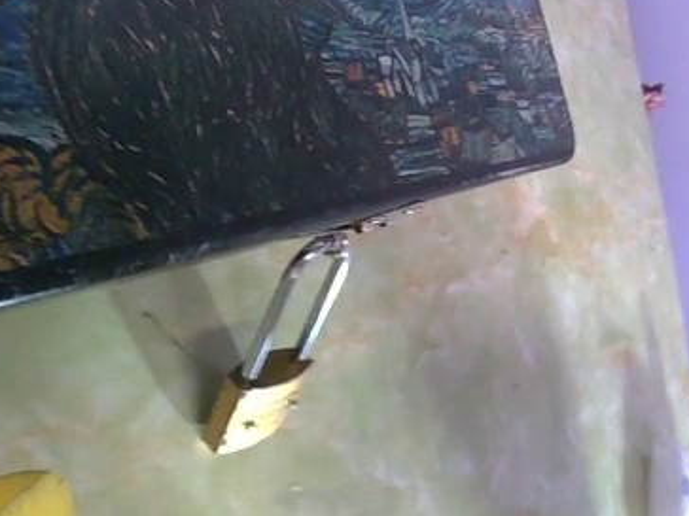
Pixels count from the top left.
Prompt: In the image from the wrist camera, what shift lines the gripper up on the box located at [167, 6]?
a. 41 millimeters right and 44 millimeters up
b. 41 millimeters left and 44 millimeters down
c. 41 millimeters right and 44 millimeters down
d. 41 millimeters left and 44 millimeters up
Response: d

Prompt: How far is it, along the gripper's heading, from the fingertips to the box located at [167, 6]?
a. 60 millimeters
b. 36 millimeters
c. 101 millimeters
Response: a

